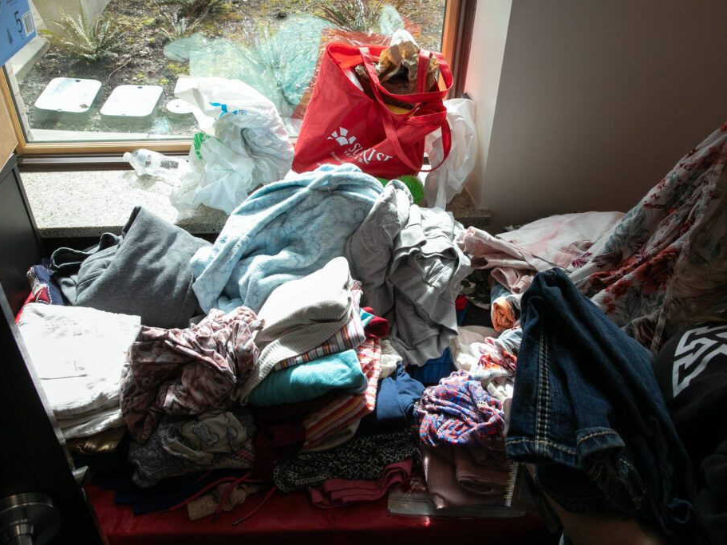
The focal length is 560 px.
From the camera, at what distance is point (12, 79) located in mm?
1543

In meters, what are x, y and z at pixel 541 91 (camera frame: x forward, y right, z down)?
(1.39, 0.45, -0.46)

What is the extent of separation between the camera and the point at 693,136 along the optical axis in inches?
57.7

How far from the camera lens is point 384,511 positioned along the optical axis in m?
1.02

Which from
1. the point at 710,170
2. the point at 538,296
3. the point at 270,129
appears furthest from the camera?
the point at 270,129

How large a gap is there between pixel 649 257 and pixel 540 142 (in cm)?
53

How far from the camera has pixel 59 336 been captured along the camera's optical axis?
1.09 meters

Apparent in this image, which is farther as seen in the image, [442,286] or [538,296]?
[442,286]

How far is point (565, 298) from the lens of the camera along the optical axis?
2.47 feet

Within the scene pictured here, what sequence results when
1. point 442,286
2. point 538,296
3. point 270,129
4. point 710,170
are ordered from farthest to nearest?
point 270,129
point 442,286
point 710,170
point 538,296

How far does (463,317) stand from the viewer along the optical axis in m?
1.30

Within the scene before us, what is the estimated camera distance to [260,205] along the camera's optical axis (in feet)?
4.18

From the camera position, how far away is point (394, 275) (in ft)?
4.03

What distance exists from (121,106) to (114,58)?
13 centimetres

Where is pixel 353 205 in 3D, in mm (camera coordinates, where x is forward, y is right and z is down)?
(1215, -21, -146)

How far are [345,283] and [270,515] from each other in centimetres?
45

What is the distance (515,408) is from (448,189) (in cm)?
93

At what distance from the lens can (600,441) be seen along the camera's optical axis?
0.65 m

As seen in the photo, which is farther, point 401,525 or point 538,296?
point 401,525

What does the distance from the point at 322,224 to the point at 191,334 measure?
1.23 ft

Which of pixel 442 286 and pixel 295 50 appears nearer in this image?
pixel 442 286

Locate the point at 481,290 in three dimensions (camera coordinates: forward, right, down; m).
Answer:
(1.35, 0.29, 0.04)

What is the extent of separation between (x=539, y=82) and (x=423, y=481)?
0.98 m
